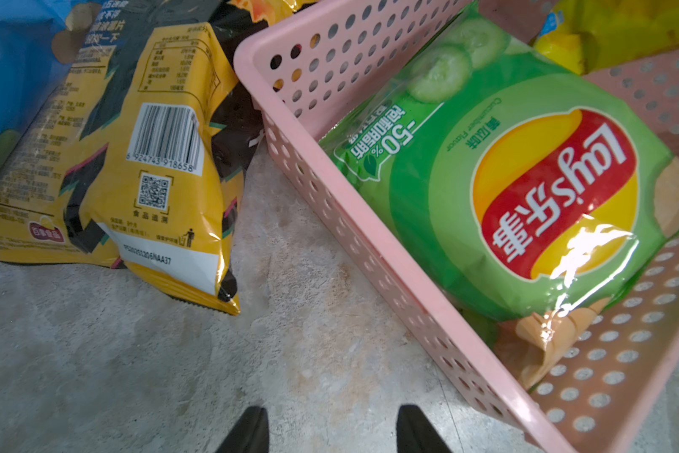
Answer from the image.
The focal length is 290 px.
How far must the jaws travel forward to reach the level of the basket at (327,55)?
(A) 27.8 cm
(B) 16.2 cm
(B) 16.2 cm
From the wrist cam's point of view, where is the basket relative to the gripper's aim, horizontally and vertically?
(A) left 0.3 cm / down 11.5 cm
(B) left 0.3 cm / up 11.5 cm
(B) left 0.3 cm / up 11.5 cm
